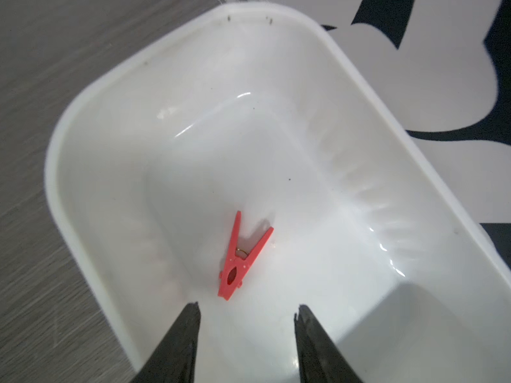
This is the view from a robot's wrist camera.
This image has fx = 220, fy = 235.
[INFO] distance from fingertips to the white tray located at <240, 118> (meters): 0.126
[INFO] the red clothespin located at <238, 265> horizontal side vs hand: left
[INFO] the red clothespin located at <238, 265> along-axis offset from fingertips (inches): 2.1
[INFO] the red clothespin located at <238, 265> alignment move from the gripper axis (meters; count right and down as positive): -0.012, 0.024
